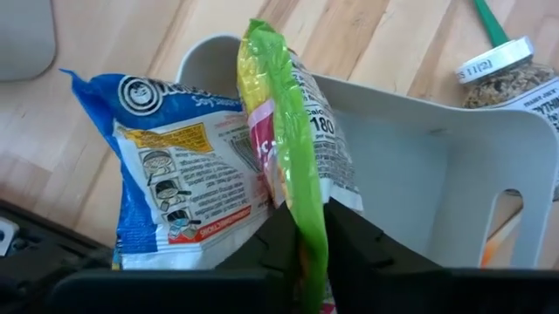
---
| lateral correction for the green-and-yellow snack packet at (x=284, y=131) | left: 9 mm |
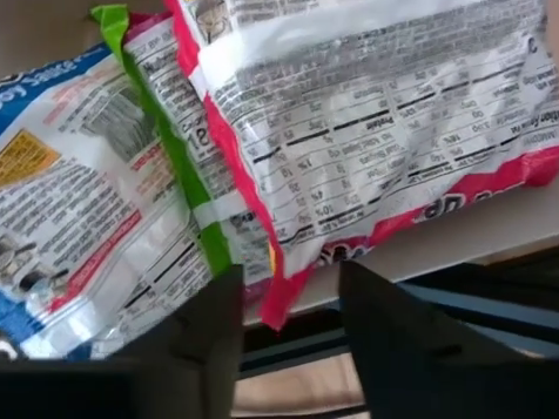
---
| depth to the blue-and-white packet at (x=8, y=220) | 101 mm |
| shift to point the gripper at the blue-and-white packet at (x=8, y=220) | left: 77 mm / up: 18 mm |
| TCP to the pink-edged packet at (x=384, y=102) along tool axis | 24 mm |
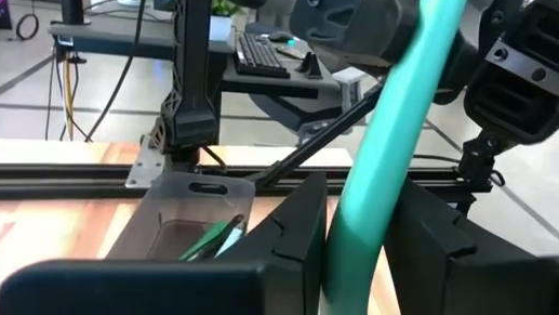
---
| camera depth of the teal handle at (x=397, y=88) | 83 mm |
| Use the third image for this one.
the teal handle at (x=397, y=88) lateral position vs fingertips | right: 8 mm |
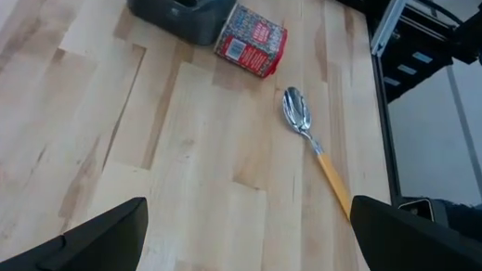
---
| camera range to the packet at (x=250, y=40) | 373 mm |
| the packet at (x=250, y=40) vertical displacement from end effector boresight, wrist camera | up: 63 mm |
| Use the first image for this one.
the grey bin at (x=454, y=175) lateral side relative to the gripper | right |
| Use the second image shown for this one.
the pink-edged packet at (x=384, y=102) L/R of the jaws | right |
